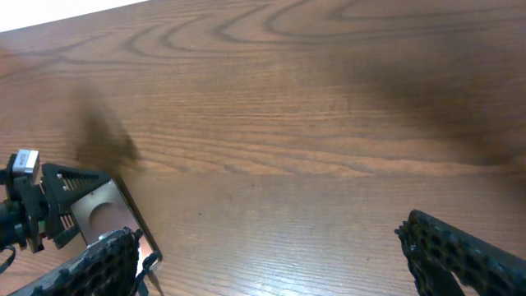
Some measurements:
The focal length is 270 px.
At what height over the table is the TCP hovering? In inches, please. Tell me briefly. To bring its tips level with the table, the hand must descend 10.5 in.
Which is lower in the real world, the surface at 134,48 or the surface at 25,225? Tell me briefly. The one that's lower is the surface at 134,48.
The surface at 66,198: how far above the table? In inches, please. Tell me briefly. The surface at 66,198 is 4.4 in above the table.
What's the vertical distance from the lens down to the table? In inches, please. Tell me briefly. The lens's height over the table is 14.3 in.
